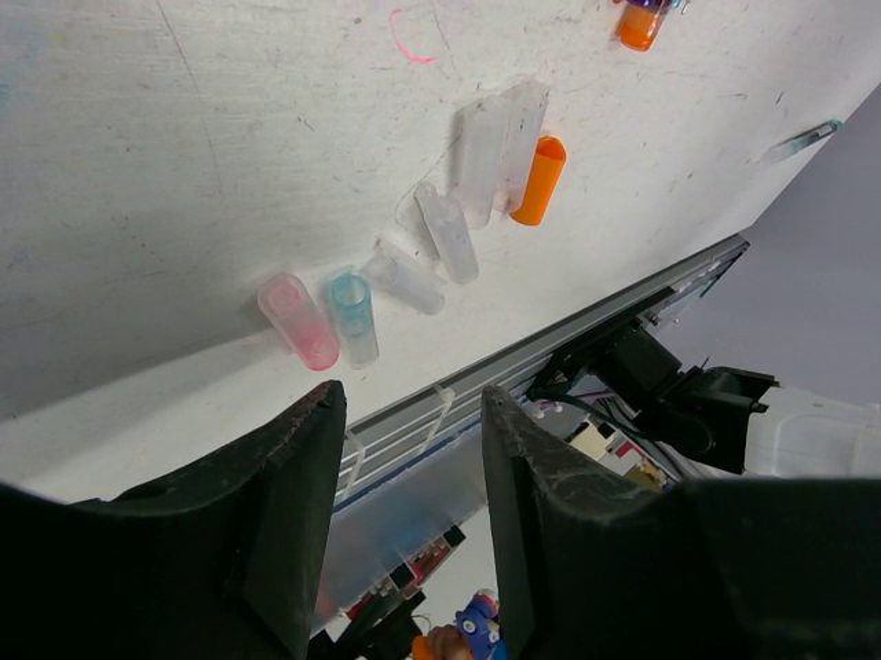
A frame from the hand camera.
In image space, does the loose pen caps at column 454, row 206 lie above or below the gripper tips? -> above
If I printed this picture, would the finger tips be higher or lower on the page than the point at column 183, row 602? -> higher
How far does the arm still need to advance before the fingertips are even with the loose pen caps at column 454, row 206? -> 0.05 m
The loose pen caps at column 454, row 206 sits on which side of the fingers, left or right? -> right
